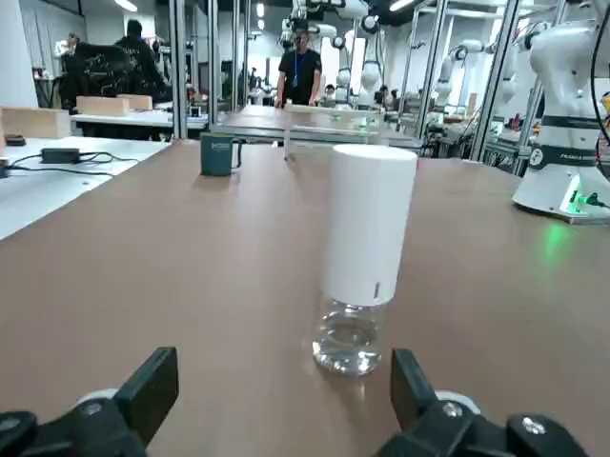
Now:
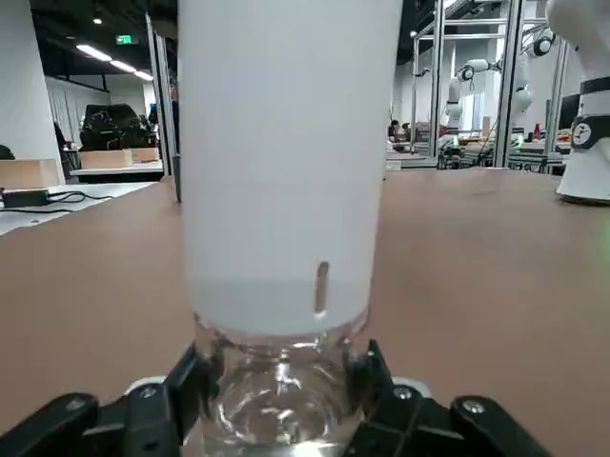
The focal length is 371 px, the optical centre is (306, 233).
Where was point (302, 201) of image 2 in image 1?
[377, 256]
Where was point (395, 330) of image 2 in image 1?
[390, 301]
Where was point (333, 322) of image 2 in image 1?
[380, 301]
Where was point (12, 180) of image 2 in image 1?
[32, 129]
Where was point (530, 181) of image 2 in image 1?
[497, 181]
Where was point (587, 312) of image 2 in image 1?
[501, 298]
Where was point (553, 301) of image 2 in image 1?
[484, 289]
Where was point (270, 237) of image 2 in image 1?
[363, 268]
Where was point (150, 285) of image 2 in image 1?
[223, 256]
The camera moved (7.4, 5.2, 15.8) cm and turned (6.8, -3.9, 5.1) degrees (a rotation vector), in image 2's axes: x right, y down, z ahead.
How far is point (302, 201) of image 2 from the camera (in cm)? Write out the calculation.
Match in image 1: (377, 256)
Lens distortion: small
Corrected for the turn = (377, 256) rotated by (-6.8, 3.9, -5.1) degrees = (409, 294)
Parallax in x = 409 − 302 = 107 px
Pixels from centre = 409 − 306 = 103 px
Depth = (focal length × move right − pixels from centre × move ahead) / parallax = (371 × 7.4 − 103 × 15.8) / 107 = (2745.4 − 1627.4) / 107 = 1118 / 107 = 10.4 cm
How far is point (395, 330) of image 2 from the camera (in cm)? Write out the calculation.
Match in image 1: (390, 301)
Lens distortion: small
Corrected for the turn = (390, 301) rotated by (-6.8, 3.9, -5.1) degrees = (428, 340)
Parallax in x = 428 − 395 = 33 px
Pixels from centre = 428 − 306 = 122 px
Depth = (focal length × move right − pixels from centre × move ahead) / parallax = (371 × 7.4 − 122 × 15.8) / 33 = (2745.4 − 1927.6) / 33 = 817.8 / 33 = 24.8 cm
